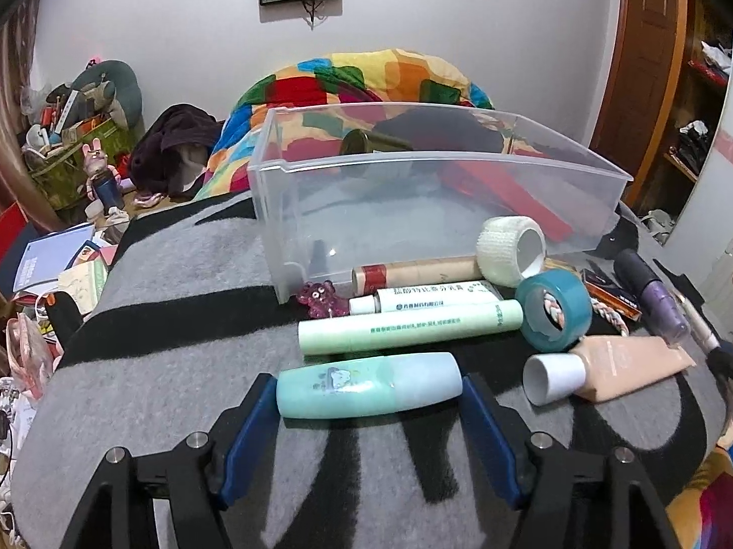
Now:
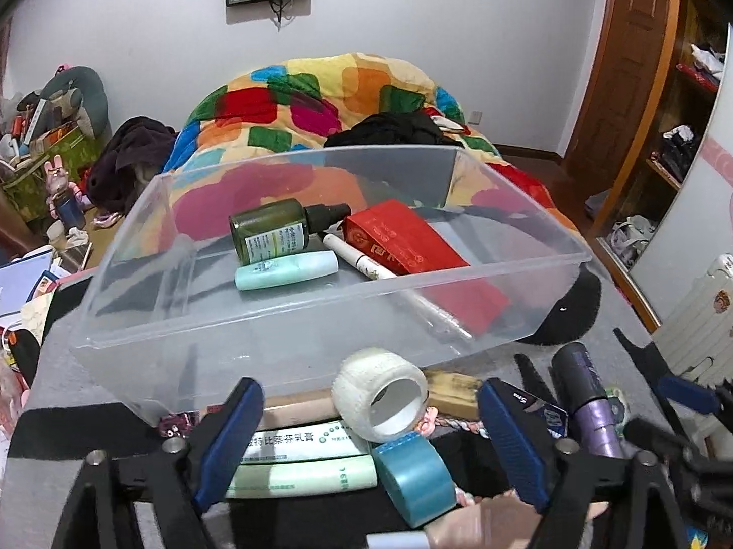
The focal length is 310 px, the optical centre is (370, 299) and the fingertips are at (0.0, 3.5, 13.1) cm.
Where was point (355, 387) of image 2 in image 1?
[502, 233]
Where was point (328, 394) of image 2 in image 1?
[466, 260]
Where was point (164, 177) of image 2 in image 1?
[279, 109]
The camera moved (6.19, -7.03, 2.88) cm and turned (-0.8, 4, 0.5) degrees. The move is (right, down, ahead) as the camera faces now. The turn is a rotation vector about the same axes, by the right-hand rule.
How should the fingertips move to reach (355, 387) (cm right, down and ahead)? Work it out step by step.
Match in image 1: (502, 233)
Lens distortion: small
Without the rotation = (502, 233) rotated by (0.8, -4, -0.5) degrees = (477, 229)
Shift in y = 229 - 387 = -158 px
Pixels from centre = 229 - 299 = -70 px
Depth = (focal length * move down - pixels from centre * move ahead) / shift = (310 * (-7.03) - (-70) * 2.88) / (-158) = (-2179.3 - (-201.6)) / (-158) = -1977.7 / (-158) = 12.5 cm
Right of the camera: about -0.7 cm
Down from the camera: about 3.7 cm
From the fingertips = (right, down, depth) - fingertips = (-0.7, 3.7, 12.5) - (0.0, 3.5, 13.1) = (-0.7, 0.2, -0.6) cm
Between the fingers? yes
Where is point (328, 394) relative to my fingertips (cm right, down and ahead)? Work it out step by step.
Match in image 1: (466, 260)
Lens distortion: small
Without the rotation = (466, 260) rotated by (0.8, -4, -0.5) degrees = (443, 256)
Shift in y = 256 - 394 = -138 px
Pixels from centre = 256 - 299 = -43 px
Depth = (focal length * move down - pixels from centre * move ahead) / shift = (310 * (-7.03) - (-43) * 2.88) / (-138) = (-2179.3 - (-123.84)) / (-138) = -2055.46 / (-138) = 14.9 cm
Right of the camera: about -2.1 cm
Down from the camera: about 4.8 cm
From the fingertips = (right, down, depth) - fingertips = (-2.1, 4.8, 14.9) - (0.0, 3.5, 13.1) = (-2.1, 1.3, 1.8) cm
Between the fingers? maybe
